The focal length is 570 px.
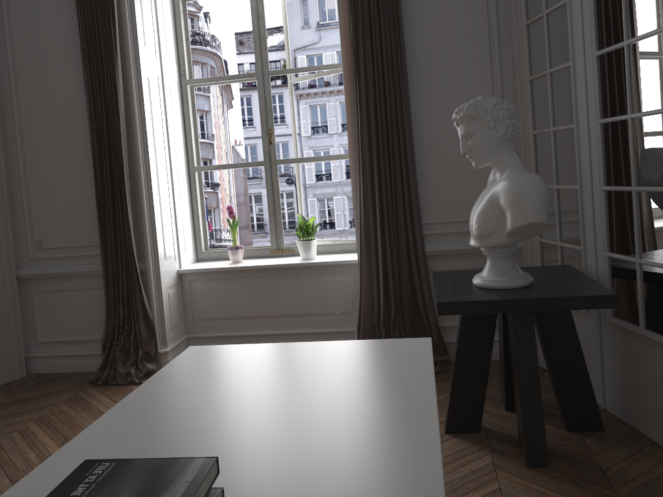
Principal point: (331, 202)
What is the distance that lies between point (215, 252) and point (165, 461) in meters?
3.89

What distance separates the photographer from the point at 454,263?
3.93 meters

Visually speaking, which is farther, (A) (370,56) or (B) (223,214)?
(B) (223,214)

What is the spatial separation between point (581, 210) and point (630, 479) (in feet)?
4.31

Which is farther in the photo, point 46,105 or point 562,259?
point 46,105

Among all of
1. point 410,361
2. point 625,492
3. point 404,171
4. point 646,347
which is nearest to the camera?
point 410,361

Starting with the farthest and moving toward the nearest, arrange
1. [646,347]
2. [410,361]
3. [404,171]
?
[404,171]
[646,347]
[410,361]

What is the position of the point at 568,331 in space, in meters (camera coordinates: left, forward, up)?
(-1.15, 2.77, -0.62)

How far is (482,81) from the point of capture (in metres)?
3.83

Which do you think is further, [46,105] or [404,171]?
[46,105]

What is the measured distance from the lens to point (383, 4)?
3778mm

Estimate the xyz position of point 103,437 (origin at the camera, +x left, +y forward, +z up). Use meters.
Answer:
(0.56, 1.41, -0.58)

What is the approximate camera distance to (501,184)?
2.58 meters

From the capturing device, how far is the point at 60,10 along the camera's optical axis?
4.24 meters

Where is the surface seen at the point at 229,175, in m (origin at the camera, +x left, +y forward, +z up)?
(1.36, 7.66, 0.36)

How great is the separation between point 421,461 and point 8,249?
4.06 meters

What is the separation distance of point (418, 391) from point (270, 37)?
6691mm

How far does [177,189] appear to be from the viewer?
4.62 m

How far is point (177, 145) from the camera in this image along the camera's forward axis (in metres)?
4.69

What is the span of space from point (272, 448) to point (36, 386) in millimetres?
3556

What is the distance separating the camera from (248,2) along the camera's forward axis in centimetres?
757

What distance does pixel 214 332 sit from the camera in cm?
459

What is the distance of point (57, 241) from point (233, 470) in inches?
145
